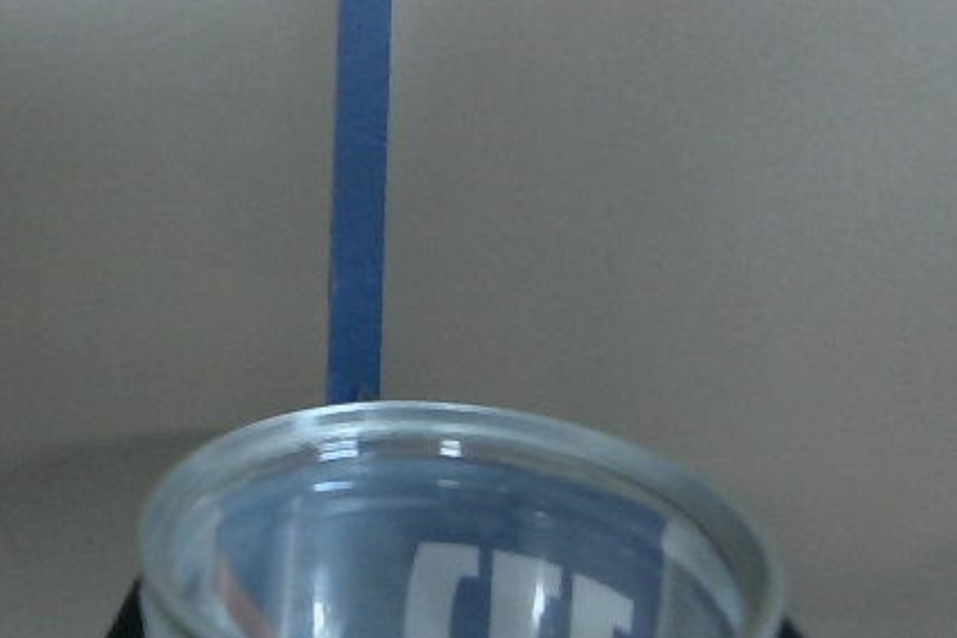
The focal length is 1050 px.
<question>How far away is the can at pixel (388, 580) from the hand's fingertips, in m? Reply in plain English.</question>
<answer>Straight-line range from the fingertips to the can at pixel (388, 580): 0.013 metres.</answer>
